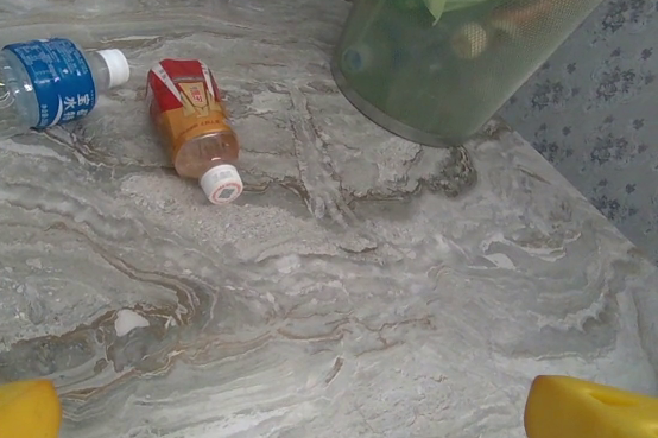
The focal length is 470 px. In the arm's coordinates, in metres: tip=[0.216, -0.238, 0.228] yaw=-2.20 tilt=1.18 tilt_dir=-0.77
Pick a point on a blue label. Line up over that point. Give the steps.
Blue label: at (57, 68)
Where the gripper would land: below the picture
Offset right in the picture: about -0.135 m
Offset up in the picture: about 0.282 m
Picture right, in the arm's axes = (cos(yaw), sin(yaw)) = (cos(-2.20), sin(-2.20)) = (-0.589, -0.808)
Picture up, in the arm's axes = (-sin(yaw), cos(yaw)) = (0.808, -0.589)
Move = offset right * picture right + offset up * picture up = -0.135 * (-0.589, -0.808) + 0.282 * (0.808, -0.589) = (0.307, -0.057) m
New position = tip + move = (0.216, -0.238) + (0.307, -0.057) = (0.523, -0.295) m
Length of the move = sqrt(0.307^2 + (-0.057)^2) = 0.312 m
Lined up already (within 0.02 m)? 0.312 >= 0.02, so no
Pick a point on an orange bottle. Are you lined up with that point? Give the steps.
Orange bottle: at (187, 109)
Where the gripper would land: below the picture
Offset right in the picture: about -0.036 m
Offset up in the picture: about 0.278 m
Picture right, in the arm's axes = (cos(yaw), sin(yaw)) = (cos(-2.20), sin(-2.20)) = (-0.589, -0.808)
Picture up, in the arm's axes = (-sin(yaw), cos(yaw)) = (0.808, -0.589)
Move = offset right * picture right + offset up * picture up = -0.036 * (-0.589, -0.808) + 0.278 * (0.808, -0.589) = (0.246, -0.135) m
New position = tip + move = (0.216, -0.238) + (0.246, -0.135) = (0.462, -0.373) m
Length of the move = sqrt(0.246^2 + (-0.135)^2) = 0.281 m
Lined up (within 0.02 m)? 0.281 >= 0.02, so no
